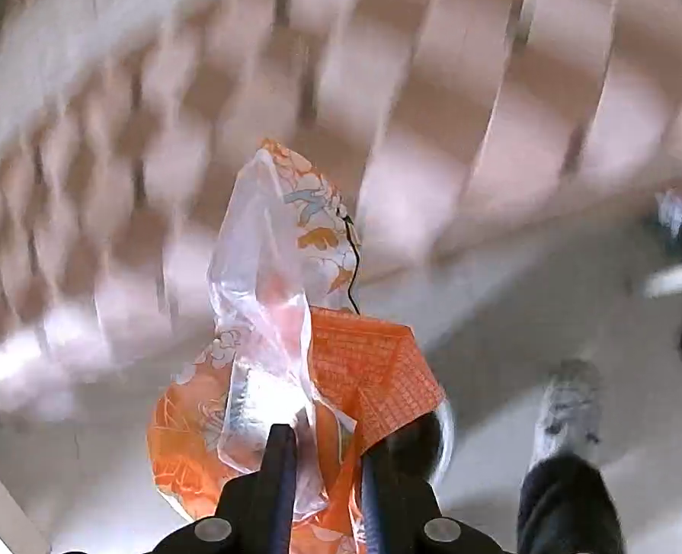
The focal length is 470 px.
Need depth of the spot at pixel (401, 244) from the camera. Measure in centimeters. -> around 24.9 cm
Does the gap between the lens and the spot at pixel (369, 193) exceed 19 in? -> no
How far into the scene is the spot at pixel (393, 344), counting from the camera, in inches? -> around 4.5 in
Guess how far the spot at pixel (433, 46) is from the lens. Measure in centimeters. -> around 21.5 cm
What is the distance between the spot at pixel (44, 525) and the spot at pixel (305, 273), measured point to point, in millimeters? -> around 1716 mm
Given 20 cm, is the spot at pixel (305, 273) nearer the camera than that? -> yes
